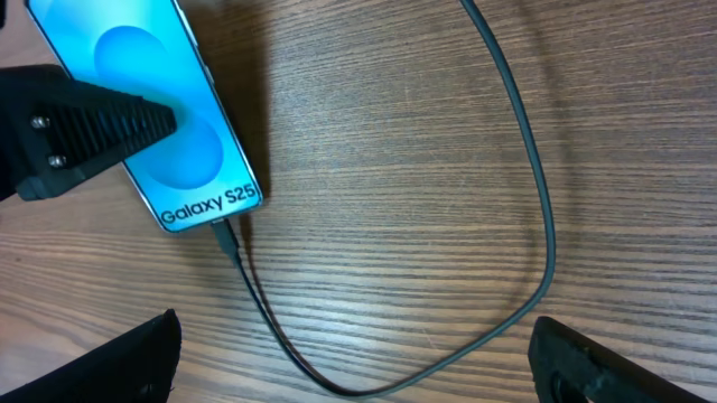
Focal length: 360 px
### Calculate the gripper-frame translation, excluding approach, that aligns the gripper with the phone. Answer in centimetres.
12.4 centimetres left, 6.8 centimetres up

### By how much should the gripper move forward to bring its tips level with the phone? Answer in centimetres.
13.6 centimetres

